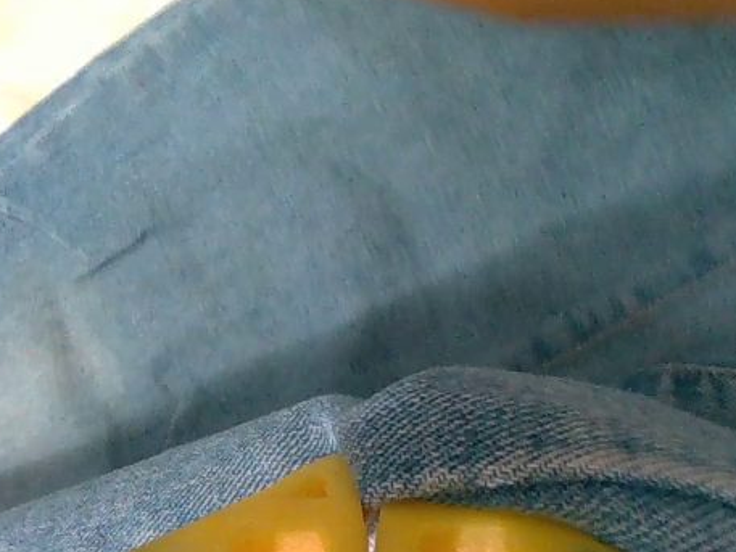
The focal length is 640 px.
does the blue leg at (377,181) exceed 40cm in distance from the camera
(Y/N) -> N
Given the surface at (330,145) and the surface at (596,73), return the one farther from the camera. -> surface at (330,145)
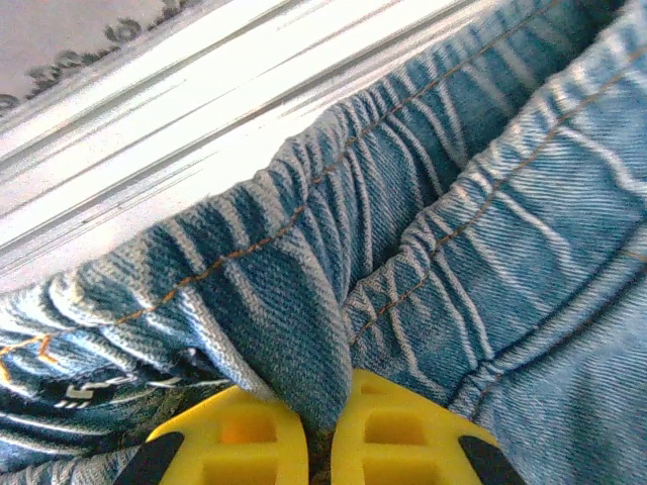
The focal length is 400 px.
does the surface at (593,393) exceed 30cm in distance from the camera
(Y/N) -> N
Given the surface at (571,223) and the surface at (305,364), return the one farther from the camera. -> surface at (571,223)
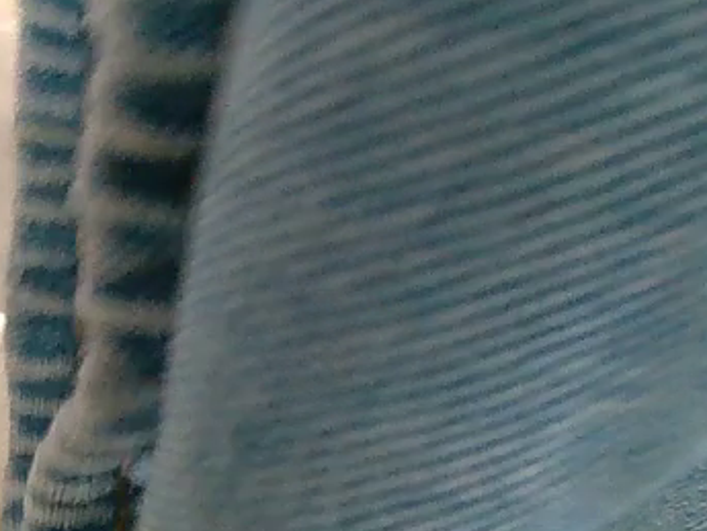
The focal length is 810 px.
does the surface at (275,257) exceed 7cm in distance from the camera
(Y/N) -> N
